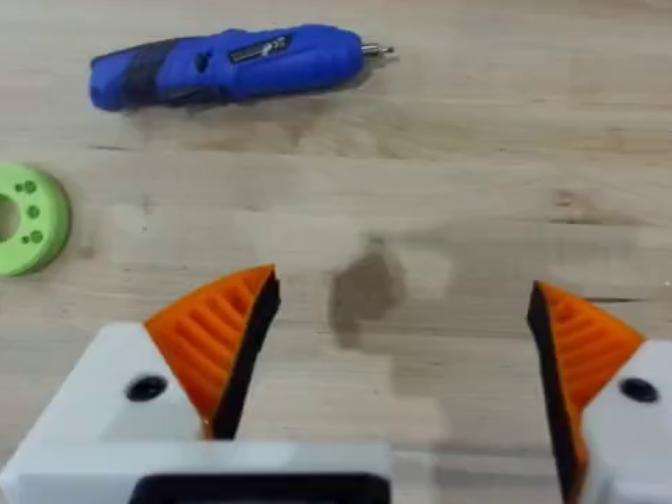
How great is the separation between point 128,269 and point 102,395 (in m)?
0.29

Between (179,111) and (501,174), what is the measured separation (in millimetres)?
263

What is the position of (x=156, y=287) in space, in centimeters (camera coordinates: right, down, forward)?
(-14.0, 2.8, 41.9)

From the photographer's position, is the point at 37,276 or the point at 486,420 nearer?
the point at 486,420

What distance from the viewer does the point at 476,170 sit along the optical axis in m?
0.40

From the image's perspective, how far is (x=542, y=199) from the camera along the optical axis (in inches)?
15.28

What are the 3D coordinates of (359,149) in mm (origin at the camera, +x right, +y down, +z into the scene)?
(19, -82, 406)

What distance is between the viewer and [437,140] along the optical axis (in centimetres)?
40.0

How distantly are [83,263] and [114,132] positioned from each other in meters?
0.11

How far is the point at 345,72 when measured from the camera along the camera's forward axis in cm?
38.0

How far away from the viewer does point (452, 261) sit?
39.4 centimetres

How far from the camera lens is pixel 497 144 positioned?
1.294 feet

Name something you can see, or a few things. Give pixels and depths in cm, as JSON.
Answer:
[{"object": "disc", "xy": [6, 216], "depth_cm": 43.0}, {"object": "screwdriver", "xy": [230, 65], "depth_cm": 37.6}]

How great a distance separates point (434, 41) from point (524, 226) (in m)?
0.17

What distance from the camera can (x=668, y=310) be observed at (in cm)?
37.3

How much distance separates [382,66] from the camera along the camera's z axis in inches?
16.07

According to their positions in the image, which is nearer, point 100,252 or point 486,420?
point 486,420
